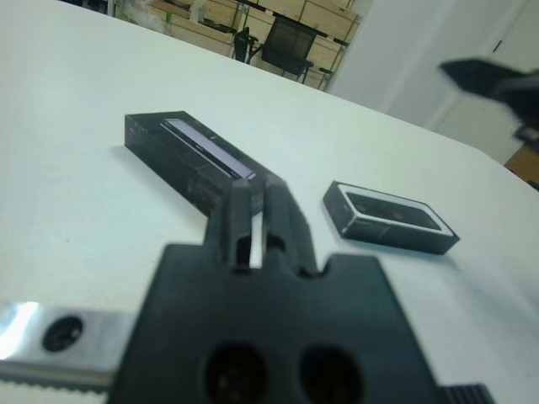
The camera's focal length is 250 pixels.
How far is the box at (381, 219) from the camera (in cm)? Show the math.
Real size: about 11.8 cm
Opposite edges: (325, 206), (458, 238)
Size in the image = sqrt((458 - 325)^2 + (238 - 206)^2) = 137 px
Distance = focal length * real size / size in the image = 250 * 11.8 / 137 = 21.5 cm
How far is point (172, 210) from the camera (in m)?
0.160
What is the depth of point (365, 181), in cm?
30.0
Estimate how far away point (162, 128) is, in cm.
18.0
